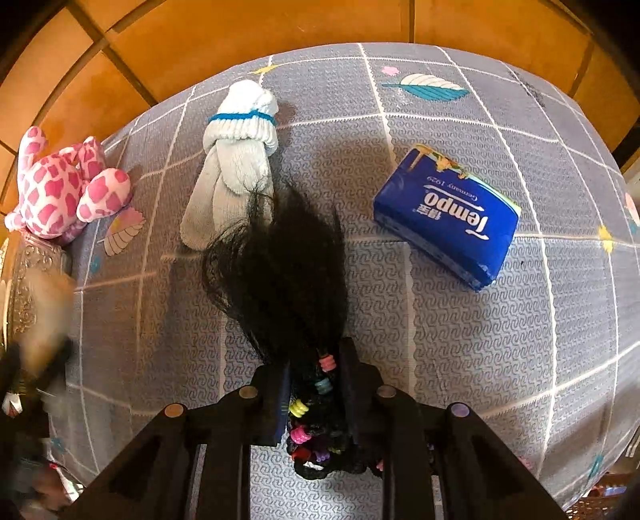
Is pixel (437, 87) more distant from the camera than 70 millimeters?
yes

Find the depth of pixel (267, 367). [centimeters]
around 9.2 centimeters

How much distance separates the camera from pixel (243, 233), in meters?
around 0.126 meters

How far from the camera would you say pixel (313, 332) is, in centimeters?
around 10.3 centimeters

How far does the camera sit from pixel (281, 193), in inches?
around 5.6 inches

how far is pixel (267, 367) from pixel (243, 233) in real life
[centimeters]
around 7.1 centimeters

